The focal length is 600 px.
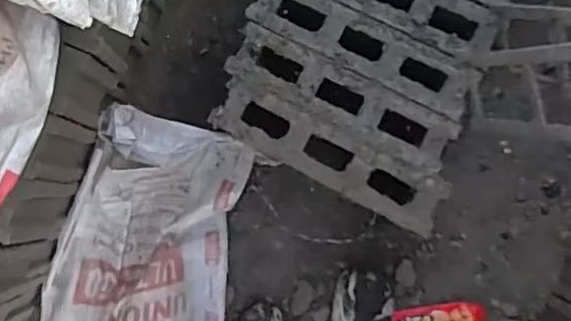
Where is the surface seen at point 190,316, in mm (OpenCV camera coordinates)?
(-198, 308, 1259)

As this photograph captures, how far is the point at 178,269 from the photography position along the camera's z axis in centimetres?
125.2

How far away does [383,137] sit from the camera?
1.043m

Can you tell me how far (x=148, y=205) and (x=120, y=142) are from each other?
0.218 m

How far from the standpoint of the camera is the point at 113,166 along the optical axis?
1.152 meters

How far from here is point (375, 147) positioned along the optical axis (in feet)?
3.429

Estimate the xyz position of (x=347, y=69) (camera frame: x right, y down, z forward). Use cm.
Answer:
(10.4, -16.2, 103.7)

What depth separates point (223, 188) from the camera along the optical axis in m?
1.214

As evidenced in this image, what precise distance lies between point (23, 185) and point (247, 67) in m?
0.414

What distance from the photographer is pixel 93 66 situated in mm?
875

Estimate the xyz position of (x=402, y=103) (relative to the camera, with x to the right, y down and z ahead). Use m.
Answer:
(0.195, -0.102, 1.037)

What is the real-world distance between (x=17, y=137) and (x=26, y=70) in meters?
0.079

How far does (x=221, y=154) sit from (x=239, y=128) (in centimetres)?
22.7

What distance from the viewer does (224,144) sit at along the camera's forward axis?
124.0 cm

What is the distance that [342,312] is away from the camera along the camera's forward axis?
1221mm

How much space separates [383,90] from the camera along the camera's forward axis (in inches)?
40.74

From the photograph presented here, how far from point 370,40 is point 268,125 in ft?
0.757
